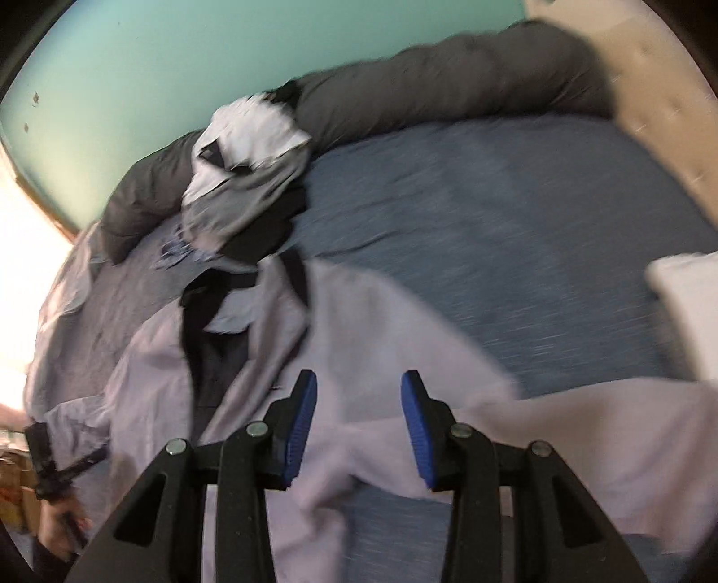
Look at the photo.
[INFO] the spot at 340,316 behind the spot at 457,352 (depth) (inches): 2
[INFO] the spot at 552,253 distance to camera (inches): 10
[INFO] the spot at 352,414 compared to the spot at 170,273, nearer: spot at 352,414
